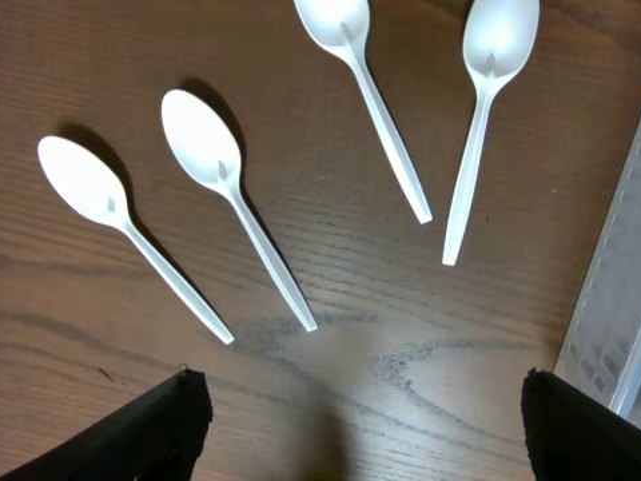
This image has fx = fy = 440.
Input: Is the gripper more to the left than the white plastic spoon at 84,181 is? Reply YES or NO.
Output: NO
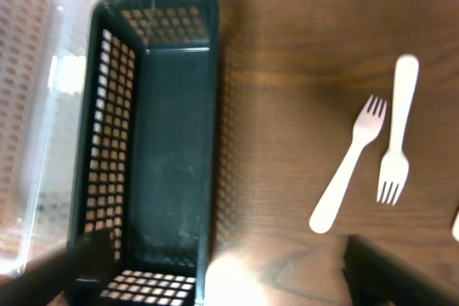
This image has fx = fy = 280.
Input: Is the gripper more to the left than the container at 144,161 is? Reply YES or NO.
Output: NO
